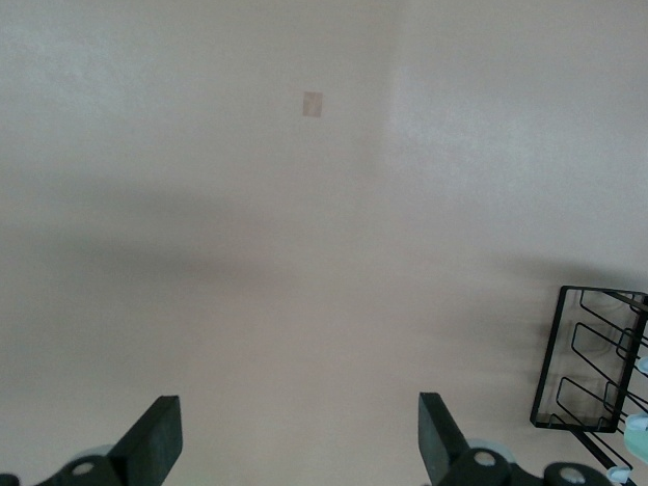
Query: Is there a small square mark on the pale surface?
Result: Yes, there is.
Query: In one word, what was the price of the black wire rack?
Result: Unknown
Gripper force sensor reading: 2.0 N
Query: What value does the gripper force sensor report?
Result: The gripper force sensor reports 2.0 N.
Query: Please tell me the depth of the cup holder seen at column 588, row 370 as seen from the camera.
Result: 0.596 m.
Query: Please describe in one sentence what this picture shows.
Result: The picture shows a pale, largely empty surface with a small square mark, two dark gripper fingers at the bottom edge, and a black wire rack holding partly visible translucent items at the right.
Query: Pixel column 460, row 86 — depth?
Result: 0.516 m.
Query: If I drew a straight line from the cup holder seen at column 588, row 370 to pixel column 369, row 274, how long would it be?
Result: 0.368 m.
